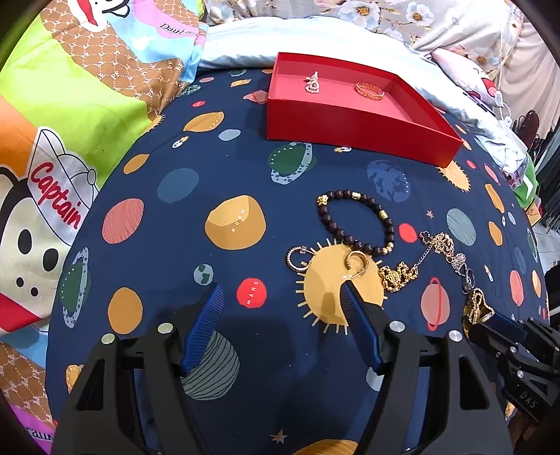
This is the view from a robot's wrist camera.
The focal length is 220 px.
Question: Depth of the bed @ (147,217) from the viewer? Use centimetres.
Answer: 15.7 centimetres.

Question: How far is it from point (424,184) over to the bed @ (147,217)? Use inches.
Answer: 11.0 inches.

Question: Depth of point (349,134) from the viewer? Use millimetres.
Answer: 201 millimetres.

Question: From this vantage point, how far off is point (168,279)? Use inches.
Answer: 5.2 inches.

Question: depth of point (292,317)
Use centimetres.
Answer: 12.6 centimetres.

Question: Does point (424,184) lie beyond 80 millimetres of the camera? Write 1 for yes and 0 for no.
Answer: 1

